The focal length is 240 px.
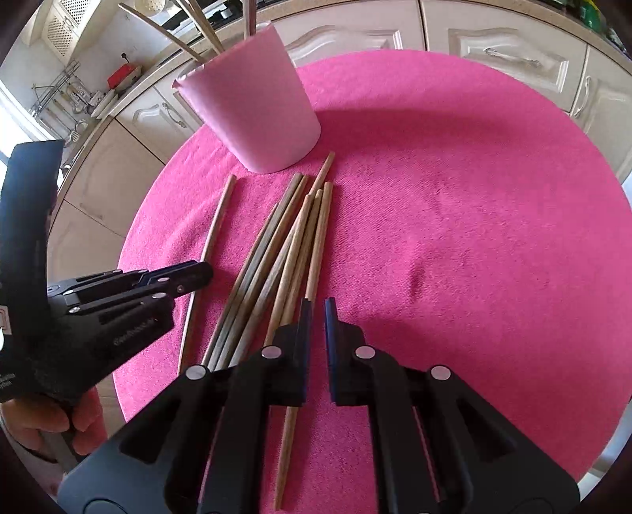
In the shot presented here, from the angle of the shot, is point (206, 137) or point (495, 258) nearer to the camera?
point (495, 258)

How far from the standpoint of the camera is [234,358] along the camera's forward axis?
0.137 metres

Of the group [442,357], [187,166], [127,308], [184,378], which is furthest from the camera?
[187,166]

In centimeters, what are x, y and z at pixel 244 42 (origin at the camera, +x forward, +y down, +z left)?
(10.2, -11.9, 4.4)

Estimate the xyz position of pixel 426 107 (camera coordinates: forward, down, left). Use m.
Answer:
(0.176, -0.120, -0.096)

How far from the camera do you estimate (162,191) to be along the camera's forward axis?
25.8cm

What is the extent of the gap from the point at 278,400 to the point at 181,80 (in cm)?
18.3

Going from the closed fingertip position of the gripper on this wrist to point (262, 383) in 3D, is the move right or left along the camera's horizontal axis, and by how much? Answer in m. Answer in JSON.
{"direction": "left", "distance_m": 0.018}

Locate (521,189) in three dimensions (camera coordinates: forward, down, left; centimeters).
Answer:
(12.2, -3.7, -14.1)

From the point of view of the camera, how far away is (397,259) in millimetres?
135

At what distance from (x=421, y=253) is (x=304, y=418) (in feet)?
0.387

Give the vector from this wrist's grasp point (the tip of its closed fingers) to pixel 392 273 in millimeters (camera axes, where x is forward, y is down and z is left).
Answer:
(4, -19, -41)

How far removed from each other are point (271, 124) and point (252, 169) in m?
0.054

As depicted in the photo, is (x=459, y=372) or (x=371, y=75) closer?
(x=459, y=372)

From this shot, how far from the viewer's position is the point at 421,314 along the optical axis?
0.389 ft

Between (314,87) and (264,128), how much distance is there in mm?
129

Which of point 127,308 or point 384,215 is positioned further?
point 384,215

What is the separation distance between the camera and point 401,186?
154 millimetres

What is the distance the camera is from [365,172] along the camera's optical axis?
16.7cm

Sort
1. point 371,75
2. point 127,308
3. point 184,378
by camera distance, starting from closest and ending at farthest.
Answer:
point 184,378 → point 127,308 → point 371,75

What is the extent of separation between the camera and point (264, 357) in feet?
0.247

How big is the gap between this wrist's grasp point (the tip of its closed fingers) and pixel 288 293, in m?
0.026

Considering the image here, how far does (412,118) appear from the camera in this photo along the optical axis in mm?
176

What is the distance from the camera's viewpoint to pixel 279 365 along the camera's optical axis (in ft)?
0.243

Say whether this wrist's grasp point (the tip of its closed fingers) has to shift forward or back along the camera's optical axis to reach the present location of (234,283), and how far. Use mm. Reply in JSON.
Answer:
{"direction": "forward", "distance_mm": 35}

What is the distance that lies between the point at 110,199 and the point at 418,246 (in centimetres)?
122.6

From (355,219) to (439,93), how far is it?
0.525ft
